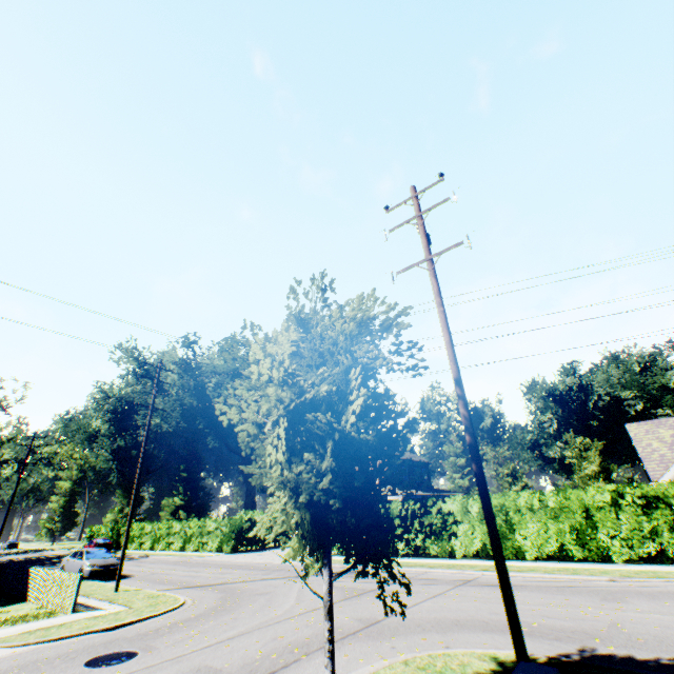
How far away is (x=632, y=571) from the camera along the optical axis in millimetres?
13320

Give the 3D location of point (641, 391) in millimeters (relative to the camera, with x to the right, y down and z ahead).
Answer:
(53009, 9430, 58594)

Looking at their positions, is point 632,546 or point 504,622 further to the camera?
point 632,546

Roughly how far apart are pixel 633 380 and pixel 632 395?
256cm

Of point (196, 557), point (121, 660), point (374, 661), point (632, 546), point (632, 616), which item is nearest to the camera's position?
point (374, 661)

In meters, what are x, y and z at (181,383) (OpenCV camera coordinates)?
(-30.91, 9.33, 67.06)

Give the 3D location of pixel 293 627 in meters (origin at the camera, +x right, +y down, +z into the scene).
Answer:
(-1.24, 8.25, 9.59)

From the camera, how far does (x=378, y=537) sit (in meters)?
5.52

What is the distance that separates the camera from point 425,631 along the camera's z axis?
28.2ft

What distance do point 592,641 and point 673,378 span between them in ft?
226

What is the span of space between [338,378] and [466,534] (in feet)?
60.8

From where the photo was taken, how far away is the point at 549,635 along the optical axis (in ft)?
25.9

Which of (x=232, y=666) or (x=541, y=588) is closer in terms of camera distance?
(x=232, y=666)

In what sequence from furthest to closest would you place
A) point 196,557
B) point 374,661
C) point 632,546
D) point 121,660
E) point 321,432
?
1. point 196,557
2. point 632,546
3. point 121,660
4. point 374,661
5. point 321,432

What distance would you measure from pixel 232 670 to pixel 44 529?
98280 millimetres

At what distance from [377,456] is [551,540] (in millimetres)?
16494

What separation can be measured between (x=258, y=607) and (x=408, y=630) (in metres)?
5.93

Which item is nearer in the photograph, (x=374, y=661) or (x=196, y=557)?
(x=374, y=661)

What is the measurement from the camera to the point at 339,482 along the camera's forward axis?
4438mm

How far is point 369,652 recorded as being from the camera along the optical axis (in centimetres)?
757

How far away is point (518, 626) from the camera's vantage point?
5859mm

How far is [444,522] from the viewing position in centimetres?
527

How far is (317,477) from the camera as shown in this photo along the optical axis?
16.1 ft
